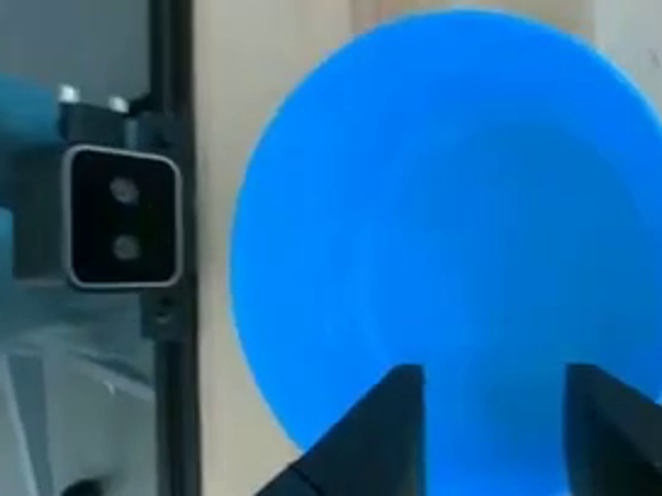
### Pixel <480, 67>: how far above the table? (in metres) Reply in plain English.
It's 0.034 m up.

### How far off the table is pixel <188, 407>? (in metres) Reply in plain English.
Its height is 0.000 m.

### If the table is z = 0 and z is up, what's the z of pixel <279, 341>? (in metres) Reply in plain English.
It's 0.039 m up.

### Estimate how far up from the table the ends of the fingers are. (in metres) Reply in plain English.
I'd estimate 0.109 m.

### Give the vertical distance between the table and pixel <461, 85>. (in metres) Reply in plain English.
It's 0.030 m up.

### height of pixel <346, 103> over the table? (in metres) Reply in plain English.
Its height is 0.037 m.

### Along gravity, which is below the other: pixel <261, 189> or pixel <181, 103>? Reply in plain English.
Pixel <181, 103> is lower.

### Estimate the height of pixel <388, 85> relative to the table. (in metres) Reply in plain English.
It's 0.036 m up.

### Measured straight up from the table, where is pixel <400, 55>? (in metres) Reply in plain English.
It's 0.041 m up.

